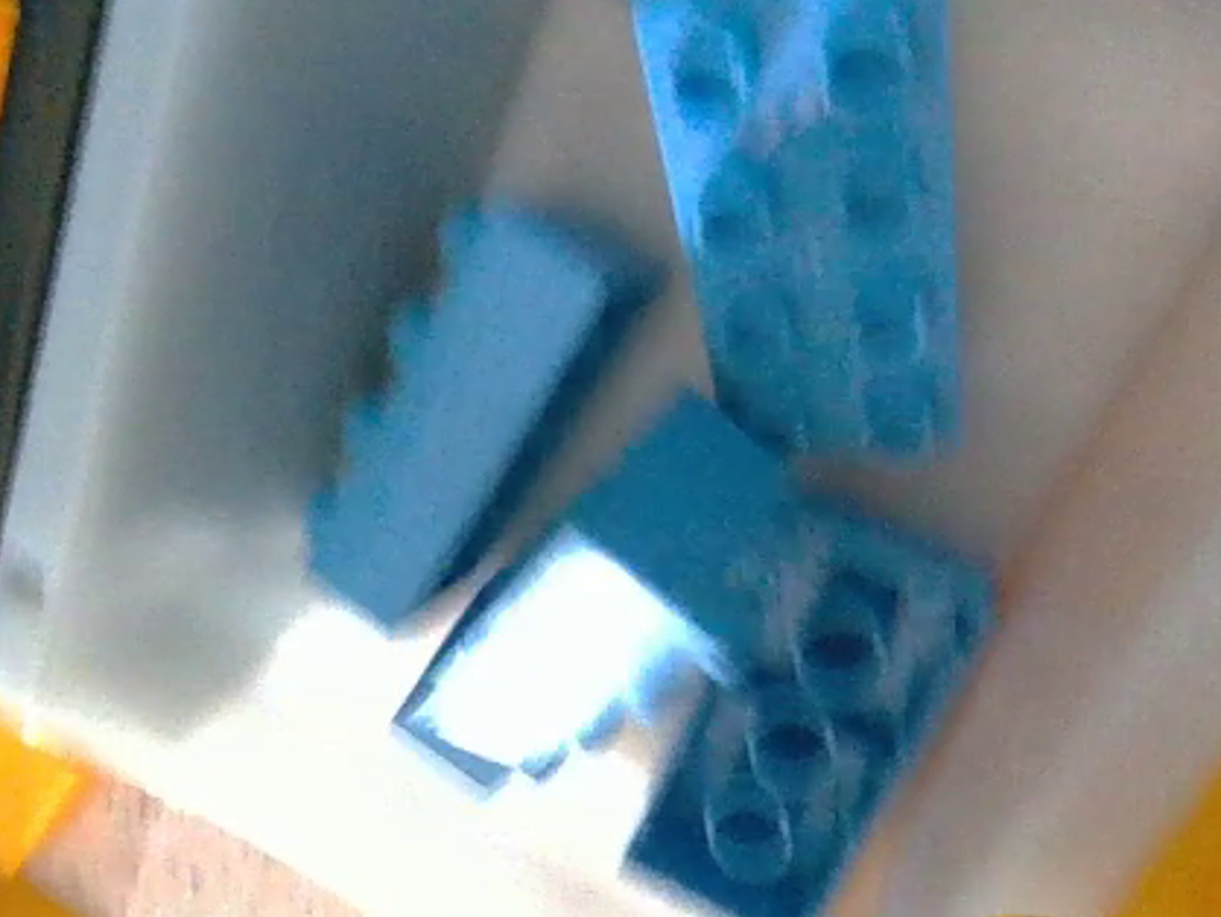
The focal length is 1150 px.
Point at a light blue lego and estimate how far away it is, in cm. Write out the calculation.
Pixel: (798, 59)
Edge pixels: (673, 188), (953, 178)
Size in pixels = sqrt((953 - 673)^2 + (188 - 178)^2) = 280 px
Physical size: about 3.2 cm
Depth = focal length * physical size / size in pixels = 1150 * 3.2 / 280 = 13.1 cm
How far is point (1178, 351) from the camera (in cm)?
13.7
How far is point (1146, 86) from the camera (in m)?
0.141
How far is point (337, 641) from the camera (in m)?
0.217
